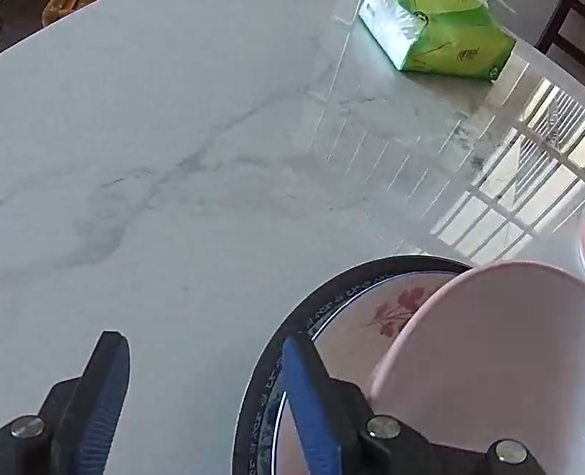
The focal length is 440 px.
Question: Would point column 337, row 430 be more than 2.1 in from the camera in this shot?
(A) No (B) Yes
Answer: B

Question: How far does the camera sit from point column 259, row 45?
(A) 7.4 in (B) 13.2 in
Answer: B

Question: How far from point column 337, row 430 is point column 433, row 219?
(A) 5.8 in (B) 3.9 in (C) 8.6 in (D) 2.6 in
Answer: C

